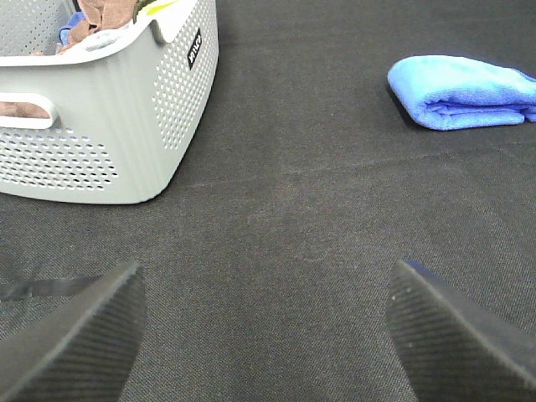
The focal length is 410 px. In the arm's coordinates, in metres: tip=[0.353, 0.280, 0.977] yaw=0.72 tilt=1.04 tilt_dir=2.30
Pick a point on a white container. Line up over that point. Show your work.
White container: pixel (126, 102)
Going straight down, the gripper lands: below the image
Error right in the image ≈ -0.119 m
Error up in the image ≈ 0.227 m
Image right, in the arm's axes = (cos(yaw), sin(yaw)) = (cos(0.72), sin(0.72)) = (0.752, 0.659)
Image up, in the arm's axes = (-sin(yaw), cos(yaw)) = (-0.659, 0.752)
Move = error right × image right + error up × image up = -0.119 × (0.752, 0.659) + 0.227 × (-0.659, 0.752) = (-0.239, 0.092) m
Target = tip + move = (0.353, 0.280) + (-0.239, 0.092) = (0.114, 0.372) m
Length of the move = √((-0.239)² + 0.092²) = 0.256 m
Lined up before moving (within 0.02 m)? 0.256 ≥ 0.02, so no
